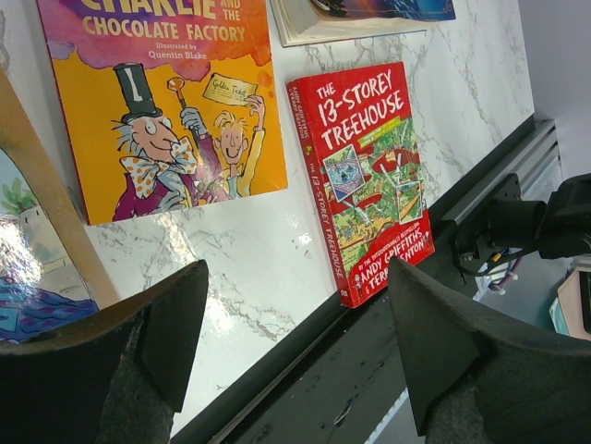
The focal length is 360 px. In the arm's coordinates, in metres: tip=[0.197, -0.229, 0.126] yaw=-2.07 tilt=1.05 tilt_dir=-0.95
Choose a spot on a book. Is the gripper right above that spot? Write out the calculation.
Book: pixel (352, 113)
Where the gripper would land: (193, 253)
Offset right in the picture ≈ 0.131 m
Offset up in the picture ≈ 0.115 m
Picture right, in the arm's axes = (cos(yaw), sin(yaw)) = (cos(-2.07), sin(-2.07)) = (-0.479, -0.878)
Picture up, in the arm's axes = (-sin(yaw), cos(yaw)) = (0.878, -0.479)
Move = offset right × picture right + offset up × picture up = 0.131 × (-0.479, -0.878) + 0.115 × (0.878, -0.479) = (0.038, -0.170) m
New position = tip + move = (0.197, -0.229) + (0.038, -0.170) = (0.235, -0.399) m
Distance to move = √(0.038² + (-0.170)²) = 0.174 m
Lined up (within 0.02 m)? 0.174 ≥ 0.02, so no
